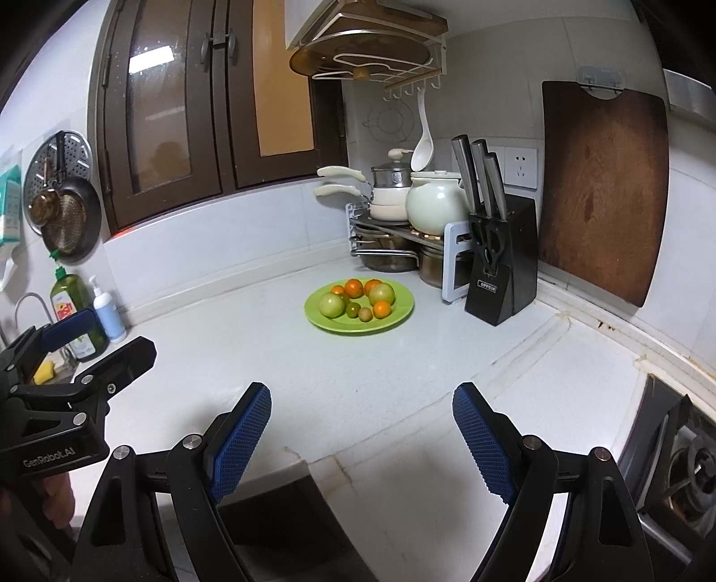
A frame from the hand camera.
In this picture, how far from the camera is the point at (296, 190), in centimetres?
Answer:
Its depth is about 70.1 cm.
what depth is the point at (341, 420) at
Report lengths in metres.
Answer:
It's roughly 0.329 m from the lens.
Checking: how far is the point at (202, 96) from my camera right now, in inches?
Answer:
The camera is 19.4 in from the point at (202, 96).
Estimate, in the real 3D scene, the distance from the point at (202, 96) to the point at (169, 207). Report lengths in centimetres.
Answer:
My estimate is 33.2 cm.
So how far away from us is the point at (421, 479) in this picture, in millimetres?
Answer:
That's 248 mm.
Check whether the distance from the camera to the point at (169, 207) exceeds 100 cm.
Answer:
no
